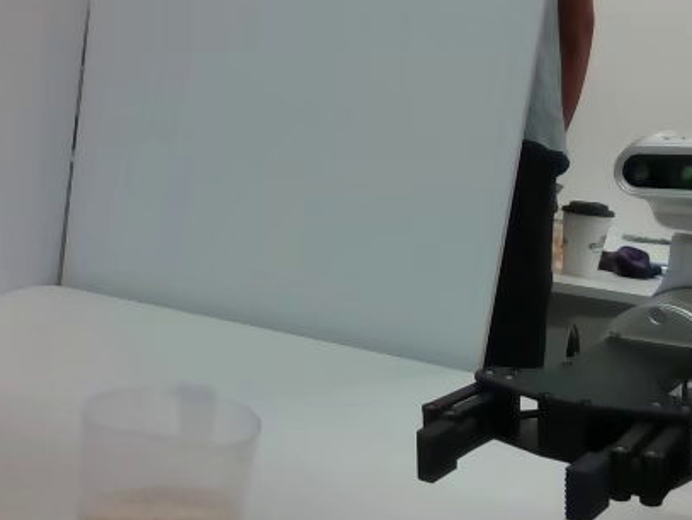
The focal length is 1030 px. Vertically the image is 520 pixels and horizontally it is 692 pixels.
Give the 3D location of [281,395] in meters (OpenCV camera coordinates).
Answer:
(-0.045, 0.095, 0.722)

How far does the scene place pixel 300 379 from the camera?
768 mm

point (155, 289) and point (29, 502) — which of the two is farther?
point (155, 289)

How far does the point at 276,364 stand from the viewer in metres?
0.802

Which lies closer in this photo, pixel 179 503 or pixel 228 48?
pixel 179 503

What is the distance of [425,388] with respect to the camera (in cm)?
79.3

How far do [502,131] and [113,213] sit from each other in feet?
1.185

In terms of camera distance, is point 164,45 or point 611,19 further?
point 611,19

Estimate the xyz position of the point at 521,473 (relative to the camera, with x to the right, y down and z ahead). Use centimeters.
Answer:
(10.5, 12.9, 63.4)

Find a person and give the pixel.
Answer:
(573, 39)

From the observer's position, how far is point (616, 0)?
2381 millimetres

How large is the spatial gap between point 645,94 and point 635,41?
0.396 ft

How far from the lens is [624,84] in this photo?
239.0 cm

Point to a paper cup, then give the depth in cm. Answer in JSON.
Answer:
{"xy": [589, 238], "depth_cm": 212.0}

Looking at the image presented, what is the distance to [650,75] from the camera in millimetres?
2372

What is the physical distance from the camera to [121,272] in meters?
0.952

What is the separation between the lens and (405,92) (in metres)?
0.863

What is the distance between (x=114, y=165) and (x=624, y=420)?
651mm

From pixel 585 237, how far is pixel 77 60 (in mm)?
1401
